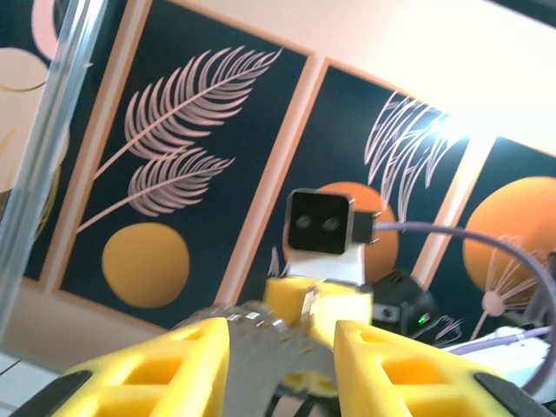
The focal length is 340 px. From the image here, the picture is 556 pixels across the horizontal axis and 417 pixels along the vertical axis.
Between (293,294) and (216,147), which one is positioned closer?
(293,294)

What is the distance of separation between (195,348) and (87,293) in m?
0.745

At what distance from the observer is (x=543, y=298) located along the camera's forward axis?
67.2 cm

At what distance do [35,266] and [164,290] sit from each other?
270 millimetres

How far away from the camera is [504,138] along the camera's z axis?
0.653 metres

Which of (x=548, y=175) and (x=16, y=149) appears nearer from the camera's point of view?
(x=16, y=149)

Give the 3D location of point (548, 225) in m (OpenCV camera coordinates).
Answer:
(0.538, 0.030, 0.673)

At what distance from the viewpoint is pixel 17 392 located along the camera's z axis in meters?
0.567

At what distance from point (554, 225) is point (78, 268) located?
3.145 ft

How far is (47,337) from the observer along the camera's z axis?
0.712 meters

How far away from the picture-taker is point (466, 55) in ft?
2.085

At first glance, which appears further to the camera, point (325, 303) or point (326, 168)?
point (326, 168)

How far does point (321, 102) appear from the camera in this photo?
650 millimetres

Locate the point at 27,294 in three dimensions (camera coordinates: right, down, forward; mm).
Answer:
(-515, 175, 703)

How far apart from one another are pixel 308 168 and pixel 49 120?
494 mm

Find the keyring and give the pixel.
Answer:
(261, 352)

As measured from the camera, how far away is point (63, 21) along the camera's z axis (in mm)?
604

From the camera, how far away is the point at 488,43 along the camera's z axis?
0.633 metres
